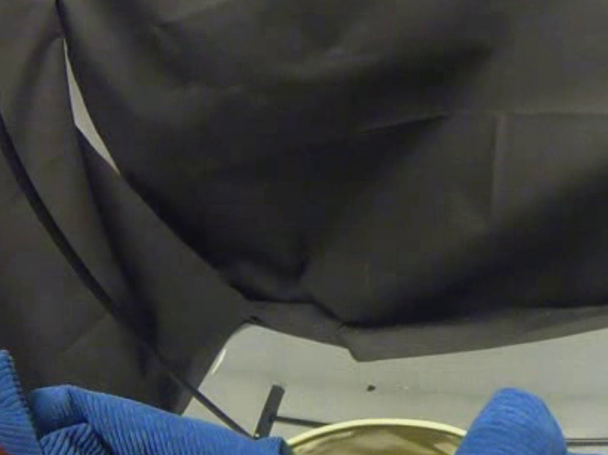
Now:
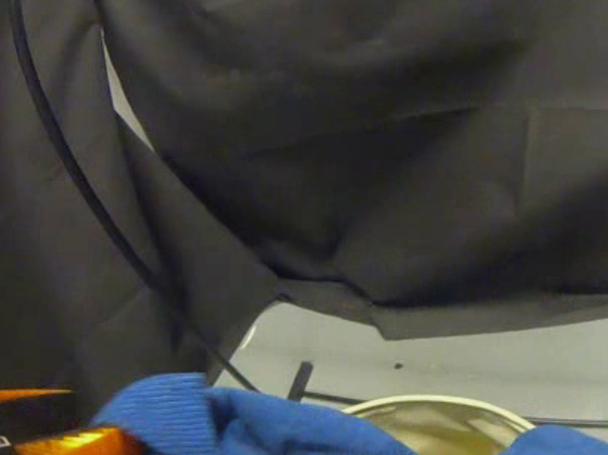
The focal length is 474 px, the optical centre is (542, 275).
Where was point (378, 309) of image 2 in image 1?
[349, 329]
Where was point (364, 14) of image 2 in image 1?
[324, 22]
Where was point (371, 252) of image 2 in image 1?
[339, 270]
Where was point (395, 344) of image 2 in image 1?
[367, 365]
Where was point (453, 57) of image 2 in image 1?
[415, 64]
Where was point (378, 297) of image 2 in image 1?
[349, 317]
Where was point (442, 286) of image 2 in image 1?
[413, 304]
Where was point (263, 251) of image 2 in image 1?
[230, 272]
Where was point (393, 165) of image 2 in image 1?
[358, 178]
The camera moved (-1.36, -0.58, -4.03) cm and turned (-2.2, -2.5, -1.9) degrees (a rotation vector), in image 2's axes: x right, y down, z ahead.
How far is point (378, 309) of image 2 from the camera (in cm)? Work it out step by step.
Same point in image 1: (349, 329)
Lens distortion: too large to triangulate
Estimated depth: about 114.1 cm
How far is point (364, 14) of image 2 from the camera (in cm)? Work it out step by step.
Same point in image 1: (324, 22)
Lens distortion: too large to triangulate
Estimated depth: about 69.3 cm
